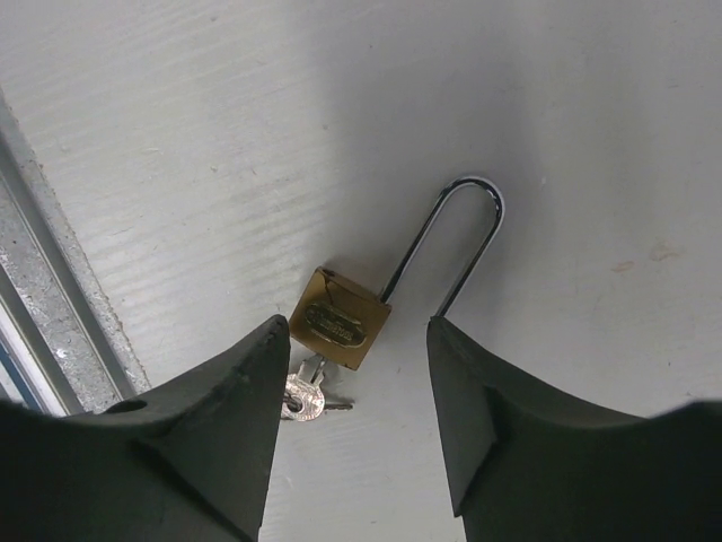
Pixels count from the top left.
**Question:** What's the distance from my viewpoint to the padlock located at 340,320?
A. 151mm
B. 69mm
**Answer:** A

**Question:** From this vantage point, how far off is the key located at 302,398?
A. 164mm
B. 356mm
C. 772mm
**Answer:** A

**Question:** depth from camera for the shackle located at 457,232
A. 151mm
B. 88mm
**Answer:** A

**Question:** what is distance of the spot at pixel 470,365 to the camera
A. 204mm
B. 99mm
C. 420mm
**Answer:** B

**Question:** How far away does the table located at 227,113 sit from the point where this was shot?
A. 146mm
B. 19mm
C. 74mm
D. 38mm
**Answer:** A

